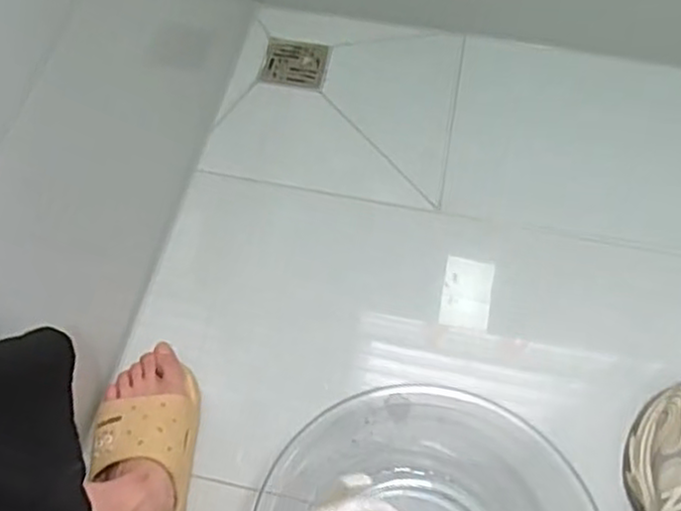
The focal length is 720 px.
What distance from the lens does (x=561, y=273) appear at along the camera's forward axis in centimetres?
99.0

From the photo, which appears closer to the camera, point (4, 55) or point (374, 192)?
point (4, 55)

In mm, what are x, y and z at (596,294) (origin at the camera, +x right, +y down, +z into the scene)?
(337, 51, 972)

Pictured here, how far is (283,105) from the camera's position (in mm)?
1096

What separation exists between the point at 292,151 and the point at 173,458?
492 millimetres

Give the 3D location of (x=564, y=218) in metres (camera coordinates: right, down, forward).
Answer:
(0.306, -0.050, 1.002)

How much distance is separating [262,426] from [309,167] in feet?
1.242

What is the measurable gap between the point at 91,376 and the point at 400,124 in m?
0.570

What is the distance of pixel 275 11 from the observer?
1224 mm

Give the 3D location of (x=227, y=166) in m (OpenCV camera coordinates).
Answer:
(-0.161, -0.127, 1.023)

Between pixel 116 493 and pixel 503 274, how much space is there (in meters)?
0.586

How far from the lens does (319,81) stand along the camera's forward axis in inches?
44.65

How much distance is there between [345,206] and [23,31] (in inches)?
21.57

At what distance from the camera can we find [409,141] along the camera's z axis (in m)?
1.069

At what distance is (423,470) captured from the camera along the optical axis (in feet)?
2.617

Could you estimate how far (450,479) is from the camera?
0.793m

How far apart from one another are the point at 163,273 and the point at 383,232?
0.978 ft

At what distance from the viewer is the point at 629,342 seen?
938mm

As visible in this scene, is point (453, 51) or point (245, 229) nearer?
point (245, 229)

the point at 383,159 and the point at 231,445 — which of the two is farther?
the point at 383,159

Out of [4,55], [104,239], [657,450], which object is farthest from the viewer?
[104,239]

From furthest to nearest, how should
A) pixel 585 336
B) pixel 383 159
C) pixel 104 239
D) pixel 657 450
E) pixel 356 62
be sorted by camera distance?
pixel 356 62 > pixel 383 159 > pixel 585 336 > pixel 104 239 > pixel 657 450

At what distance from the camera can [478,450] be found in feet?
2.615
